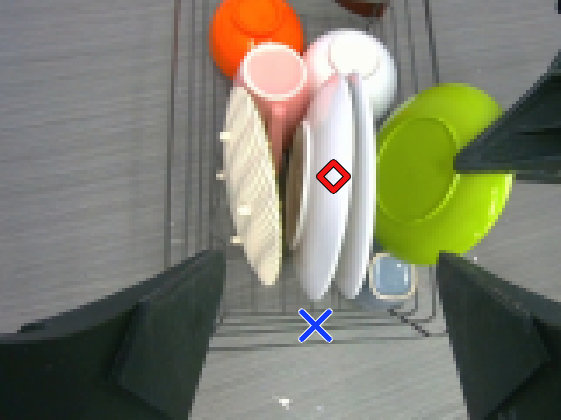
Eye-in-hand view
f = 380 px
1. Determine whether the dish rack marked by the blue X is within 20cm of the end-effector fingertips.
No
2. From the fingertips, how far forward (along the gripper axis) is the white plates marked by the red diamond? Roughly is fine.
In the gripper's forward direction, the gap from the tips to the white plates marked by the red diamond measures 10cm.
